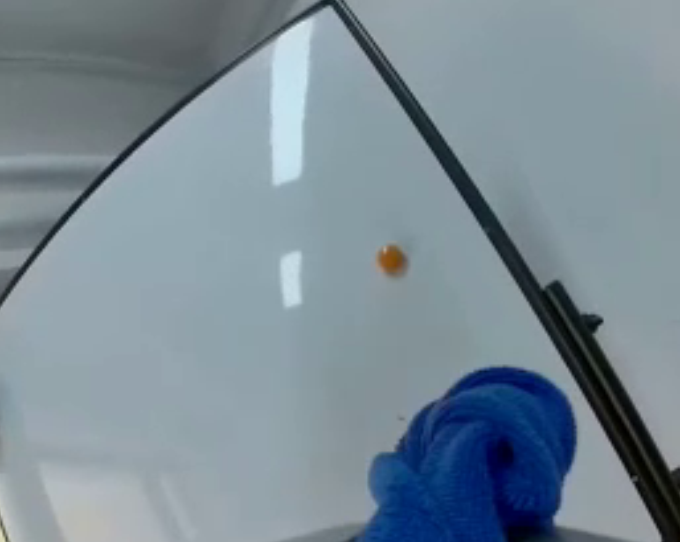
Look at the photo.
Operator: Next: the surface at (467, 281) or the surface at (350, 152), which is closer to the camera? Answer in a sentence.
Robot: Of the surface at (350, 152) and the surface at (467, 281), the one nearer the lens is the surface at (467, 281).
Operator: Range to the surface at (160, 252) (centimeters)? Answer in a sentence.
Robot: The surface at (160, 252) sits 65.2 cm from the camera.
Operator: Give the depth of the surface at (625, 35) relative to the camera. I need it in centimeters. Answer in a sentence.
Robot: From the lens, the surface at (625, 35) is about 57.5 cm away.
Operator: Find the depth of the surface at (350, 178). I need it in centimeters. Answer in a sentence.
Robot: The surface at (350, 178) appears at a camera distance of 53.7 cm.
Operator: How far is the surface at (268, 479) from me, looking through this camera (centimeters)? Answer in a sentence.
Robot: From the viewpoint of this photo, the surface at (268, 479) is 49.0 cm away.
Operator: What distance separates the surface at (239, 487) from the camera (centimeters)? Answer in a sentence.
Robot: The range from the camera to the surface at (239, 487) is 50.6 cm.
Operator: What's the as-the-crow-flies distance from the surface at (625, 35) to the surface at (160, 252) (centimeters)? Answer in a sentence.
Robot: The surface at (625, 35) and the surface at (160, 252) sit about 90.3 cm from each other.
